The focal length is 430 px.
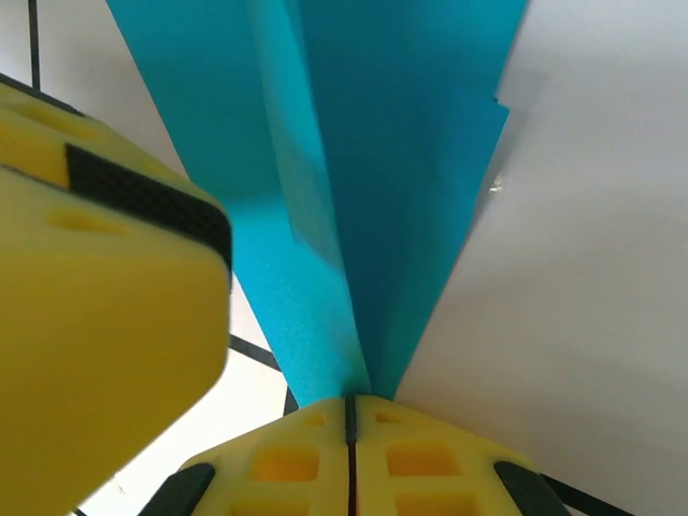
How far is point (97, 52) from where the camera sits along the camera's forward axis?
0.109m

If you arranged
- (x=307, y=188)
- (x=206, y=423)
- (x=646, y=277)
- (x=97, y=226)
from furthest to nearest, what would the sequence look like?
(x=206, y=423)
(x=307, y=188)
(x=646, y=277)
(x=97, y=226)

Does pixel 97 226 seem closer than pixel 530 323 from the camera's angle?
Yes

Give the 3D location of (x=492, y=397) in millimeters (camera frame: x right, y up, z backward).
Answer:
(28, -25, -80)

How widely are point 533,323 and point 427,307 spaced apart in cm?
1.9

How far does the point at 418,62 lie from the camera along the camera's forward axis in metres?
0.074

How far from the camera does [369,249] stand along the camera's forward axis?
0.085 m

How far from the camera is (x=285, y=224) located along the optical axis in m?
0.093

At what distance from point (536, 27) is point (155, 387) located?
0.073m

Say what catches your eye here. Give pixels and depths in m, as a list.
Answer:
- creased teal sheet (398, 161): 0.079 m

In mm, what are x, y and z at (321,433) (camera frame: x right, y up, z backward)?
(-4, -29, -72)

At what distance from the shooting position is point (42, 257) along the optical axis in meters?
0.030

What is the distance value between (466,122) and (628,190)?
2.7 centimetres

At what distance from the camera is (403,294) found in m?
0.084

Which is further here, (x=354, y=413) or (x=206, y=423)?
(x=206, y=423)

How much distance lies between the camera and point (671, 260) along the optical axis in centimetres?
6.3

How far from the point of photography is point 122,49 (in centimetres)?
10.5

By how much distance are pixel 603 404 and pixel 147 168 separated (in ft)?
0.271
